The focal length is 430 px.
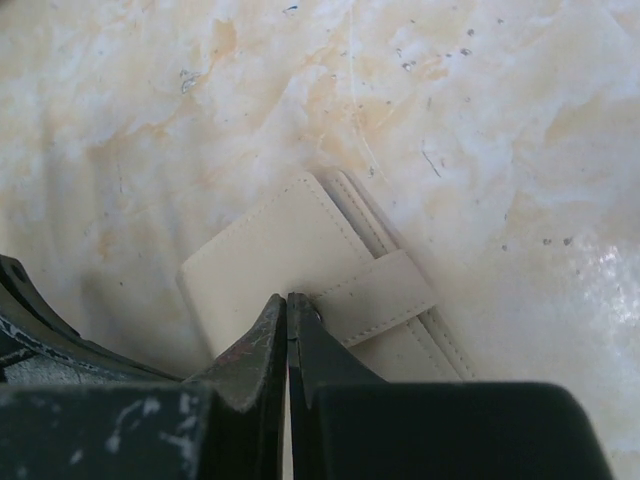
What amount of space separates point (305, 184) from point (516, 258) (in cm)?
7.7

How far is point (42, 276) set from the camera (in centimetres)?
21.5

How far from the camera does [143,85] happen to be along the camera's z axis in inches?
8.30

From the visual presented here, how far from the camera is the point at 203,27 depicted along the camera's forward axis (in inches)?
8.01

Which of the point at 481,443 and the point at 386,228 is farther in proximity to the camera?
the point at 386,228

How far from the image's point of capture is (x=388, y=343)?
150 millimetres

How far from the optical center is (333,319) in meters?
0.151

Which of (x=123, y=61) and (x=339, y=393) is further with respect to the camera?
(x=123, y=61)

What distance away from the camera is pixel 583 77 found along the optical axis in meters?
0.145

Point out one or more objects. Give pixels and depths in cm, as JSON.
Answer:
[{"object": "pale beige stitched case", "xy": [280, 255], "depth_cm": 16.0}]

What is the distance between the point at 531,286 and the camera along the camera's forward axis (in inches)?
5.56

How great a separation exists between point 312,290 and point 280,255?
18mm

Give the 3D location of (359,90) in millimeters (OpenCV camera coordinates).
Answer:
(15, -59, 171)

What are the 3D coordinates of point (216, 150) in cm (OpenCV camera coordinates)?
(-4.6, -4.0, 19.0)

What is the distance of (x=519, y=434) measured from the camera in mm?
32

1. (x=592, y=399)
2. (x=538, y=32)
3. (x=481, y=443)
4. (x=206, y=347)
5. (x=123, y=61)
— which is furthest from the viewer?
(x=123, y=61)

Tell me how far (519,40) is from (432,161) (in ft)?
0.168

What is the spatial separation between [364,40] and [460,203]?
7.7 cm
